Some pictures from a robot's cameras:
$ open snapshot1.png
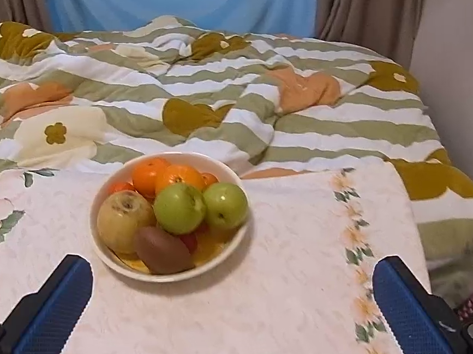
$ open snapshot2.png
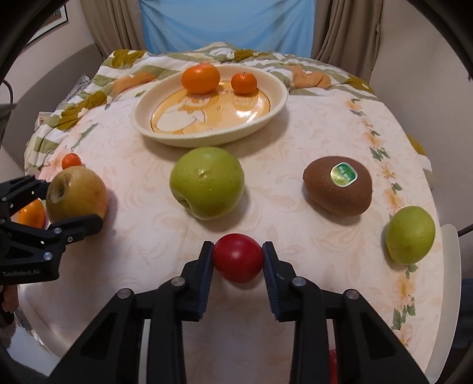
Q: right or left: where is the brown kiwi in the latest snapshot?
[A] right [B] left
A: A
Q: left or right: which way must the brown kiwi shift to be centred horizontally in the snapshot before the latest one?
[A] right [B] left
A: A
